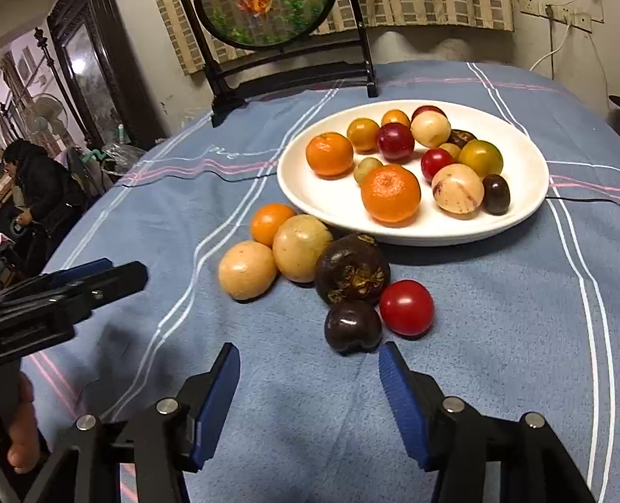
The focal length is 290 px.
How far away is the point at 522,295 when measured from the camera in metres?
0.148

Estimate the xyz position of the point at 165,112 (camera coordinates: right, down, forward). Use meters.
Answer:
(-0.874, -0.866, 1.486)

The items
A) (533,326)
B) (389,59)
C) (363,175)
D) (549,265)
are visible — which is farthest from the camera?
(389,59)

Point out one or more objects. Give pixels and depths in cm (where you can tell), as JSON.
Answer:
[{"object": "red tomato", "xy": [407, 307], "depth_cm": 14.8}, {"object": "dark mangosteen", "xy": [352, 268], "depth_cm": 16.6}, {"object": "dark plum", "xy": [353, 326], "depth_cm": 15.0}, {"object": "white plate", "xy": [525, 211], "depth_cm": 15.7}, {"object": "person", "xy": [41, 192]}, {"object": "speckled pale fruit", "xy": [457, 188], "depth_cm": 19.0}]

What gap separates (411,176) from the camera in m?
0.201

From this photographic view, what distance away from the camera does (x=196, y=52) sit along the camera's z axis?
3.642ft

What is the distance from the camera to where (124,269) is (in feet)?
0.479

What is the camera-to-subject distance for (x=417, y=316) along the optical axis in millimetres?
146

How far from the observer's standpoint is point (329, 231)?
7.69 inches

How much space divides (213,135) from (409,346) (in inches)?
20.54

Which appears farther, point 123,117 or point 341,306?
point 123,117

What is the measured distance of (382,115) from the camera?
13.09 inches

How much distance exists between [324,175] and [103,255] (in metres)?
0.308

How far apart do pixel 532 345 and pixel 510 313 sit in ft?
0.081

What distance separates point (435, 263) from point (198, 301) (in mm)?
179

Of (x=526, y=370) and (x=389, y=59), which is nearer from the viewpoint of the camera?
(x=526, y=370)

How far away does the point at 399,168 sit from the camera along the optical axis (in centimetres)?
20.4

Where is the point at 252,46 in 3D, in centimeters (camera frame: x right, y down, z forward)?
(-12.1, -44.0, 50.5)
